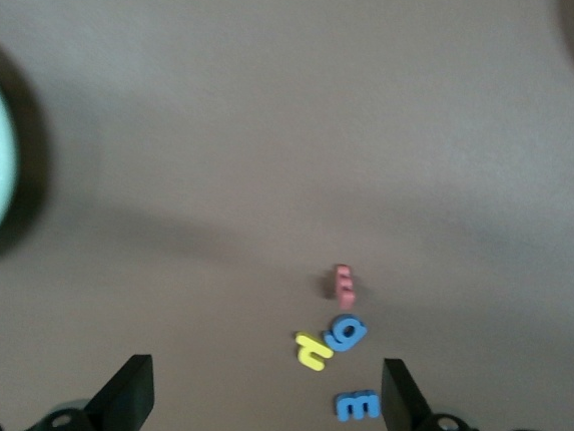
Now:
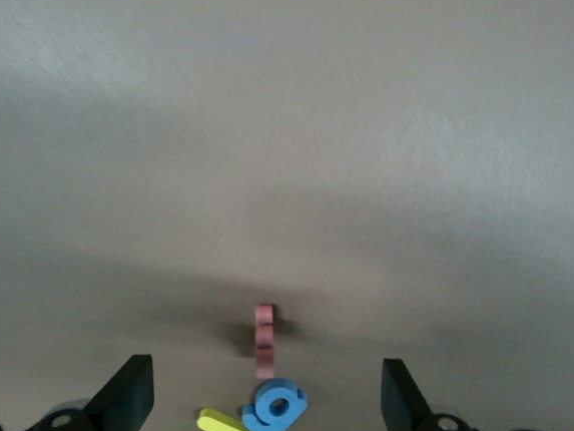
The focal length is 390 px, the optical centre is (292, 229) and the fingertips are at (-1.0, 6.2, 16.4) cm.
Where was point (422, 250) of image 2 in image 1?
[444, 233]
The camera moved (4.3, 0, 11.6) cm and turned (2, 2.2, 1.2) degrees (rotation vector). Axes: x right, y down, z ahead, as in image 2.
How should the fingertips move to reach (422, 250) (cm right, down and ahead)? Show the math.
Match in image 1: (444, 233)
Lens distortion: small
With the camera's turn undone = (444, 233) rotated by (-2, -2.2, -1.2) degrees = (427, 243)
Shift in y = 243 − 250 = -7 px, too small to triangulate
Depth ≈ 20.0 cm
Right of the camera = (x − centre x) × depth ÷ focal length = (422 − 292) × 20.0 ÷ 390 = 6.7 cm
Down from the camera = (y − centre y) × depth ÷ focal length = (250 − 229) × 20.0 ÷ 390 = 1.1 cm
Offset = (right, down, depth) − fingertips = (6.7, 1.1, 20.0) − (-1.0, 6.2, 16.4) = (7.7, -5.1, 3.6) cm
Between the fingers? no
